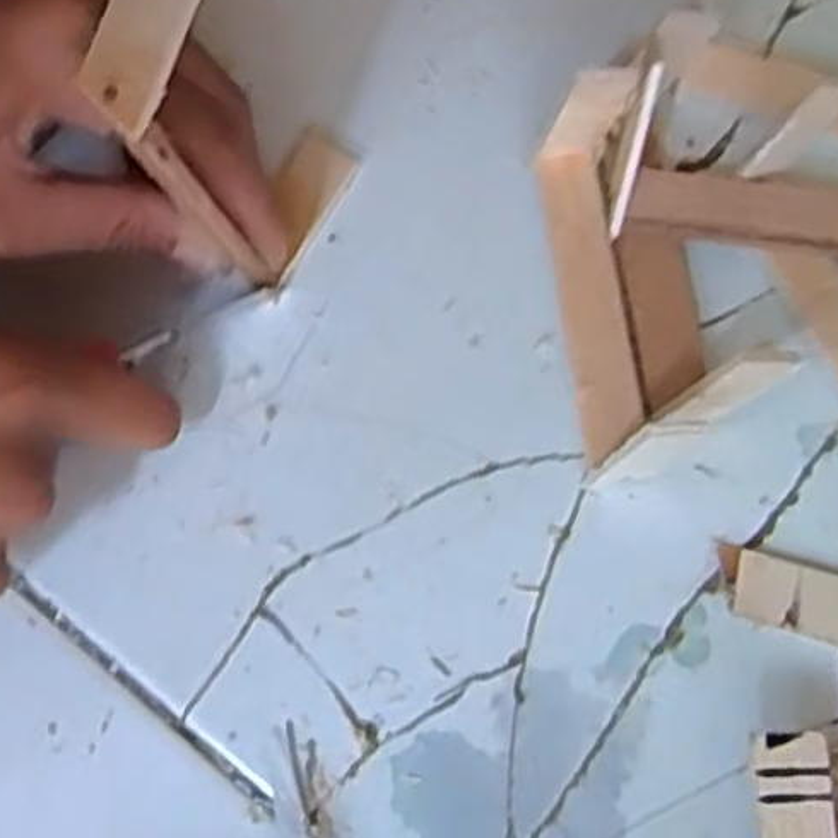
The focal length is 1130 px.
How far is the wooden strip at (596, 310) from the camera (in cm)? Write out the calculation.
Edge pixels: (563, 155), (616, 447)
Actual span ≈ 8.7 cm
Span in pixels = sqrt((616 - 563)^2 + (447 - 155)^2) = 297 px
Depth = focal length * actual span / span in pixels = 1130 * 8.7 / 297 = 33.1 cm
